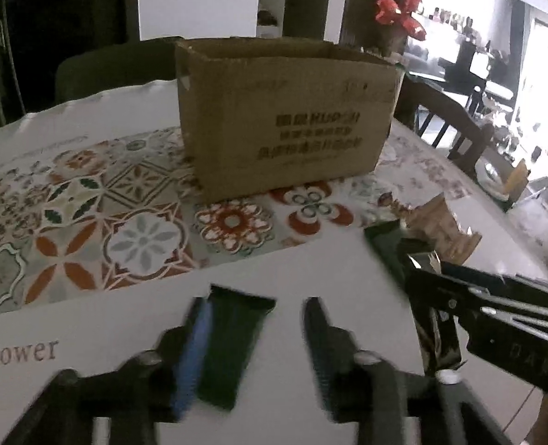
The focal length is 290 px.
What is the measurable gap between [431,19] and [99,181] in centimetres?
345.8

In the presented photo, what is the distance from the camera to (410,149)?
459 mm

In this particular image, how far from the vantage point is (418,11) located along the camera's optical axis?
206.3 cm

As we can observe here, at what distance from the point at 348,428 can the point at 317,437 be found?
23 millimetres

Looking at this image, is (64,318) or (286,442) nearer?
(286,442)

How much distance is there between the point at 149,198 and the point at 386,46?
2.90m

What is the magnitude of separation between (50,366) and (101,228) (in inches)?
6.03

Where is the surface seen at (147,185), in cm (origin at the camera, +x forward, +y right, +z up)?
(31.4, -14.9, 4.5)

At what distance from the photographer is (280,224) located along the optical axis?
0.29m

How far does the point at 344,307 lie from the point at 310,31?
319.2 centimetres

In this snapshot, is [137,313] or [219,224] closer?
[137,313]

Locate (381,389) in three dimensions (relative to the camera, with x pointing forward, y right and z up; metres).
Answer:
(0.066, 0.031, -0.046)

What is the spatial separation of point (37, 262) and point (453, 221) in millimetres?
443

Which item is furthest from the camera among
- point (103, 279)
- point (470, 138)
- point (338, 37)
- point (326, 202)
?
point (338, 37)

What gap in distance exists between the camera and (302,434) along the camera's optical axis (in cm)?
15.1

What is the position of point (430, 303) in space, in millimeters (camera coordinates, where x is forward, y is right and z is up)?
(142, 90, -45)

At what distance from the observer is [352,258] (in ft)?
0.87

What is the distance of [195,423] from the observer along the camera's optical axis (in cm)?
14.9

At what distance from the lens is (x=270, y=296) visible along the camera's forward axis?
229mm

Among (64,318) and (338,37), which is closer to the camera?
(64,318)

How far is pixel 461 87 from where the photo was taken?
9.266 ft

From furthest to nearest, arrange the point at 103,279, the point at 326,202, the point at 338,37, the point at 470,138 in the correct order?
the point at 338,37 → the point at 470,138 → the point at 326,202 → the point at 103,279

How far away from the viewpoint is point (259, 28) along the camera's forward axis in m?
2.97
